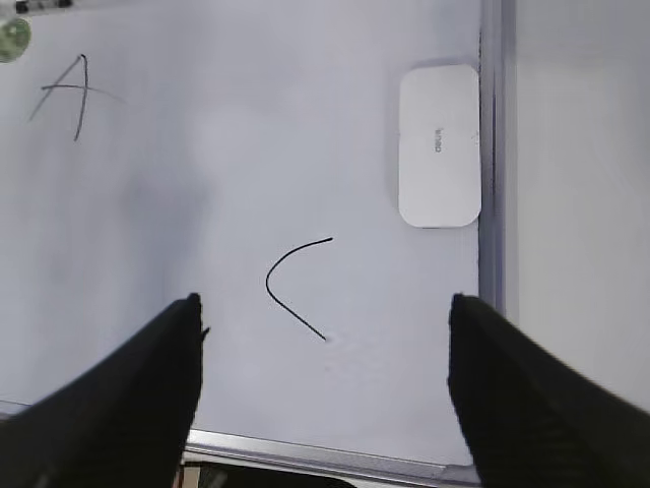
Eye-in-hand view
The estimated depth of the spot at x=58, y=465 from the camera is 6.0 cm.
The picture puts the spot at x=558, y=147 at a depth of 38.8 cm.
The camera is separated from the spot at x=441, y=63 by 41.5 cm.
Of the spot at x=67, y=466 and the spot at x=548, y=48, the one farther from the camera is the spot at x=548, y=48.
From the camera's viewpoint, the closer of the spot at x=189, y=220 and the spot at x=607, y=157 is the spot at x=607, y=157.
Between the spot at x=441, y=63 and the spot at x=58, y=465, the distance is 41.1 cm.
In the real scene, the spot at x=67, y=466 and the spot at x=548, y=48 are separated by 43.4 cm, point to point.
